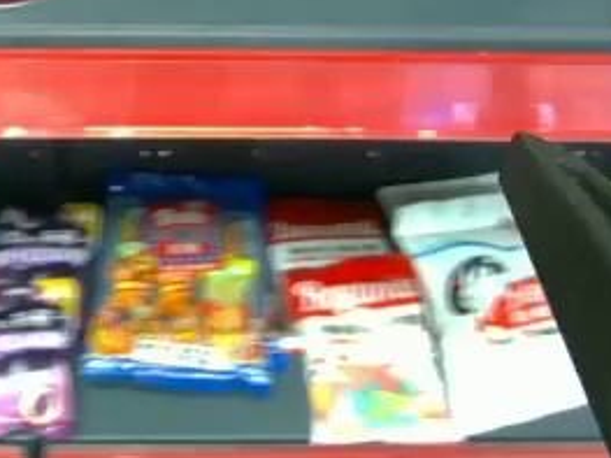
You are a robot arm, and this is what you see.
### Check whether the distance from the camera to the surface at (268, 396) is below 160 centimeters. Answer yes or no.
yes

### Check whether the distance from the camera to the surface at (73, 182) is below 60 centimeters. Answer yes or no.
no

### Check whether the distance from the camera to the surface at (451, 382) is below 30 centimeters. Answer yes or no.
no

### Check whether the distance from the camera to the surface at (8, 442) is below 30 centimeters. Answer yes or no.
no

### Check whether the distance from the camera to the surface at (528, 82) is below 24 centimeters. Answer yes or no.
no

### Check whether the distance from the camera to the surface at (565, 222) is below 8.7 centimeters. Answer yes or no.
no

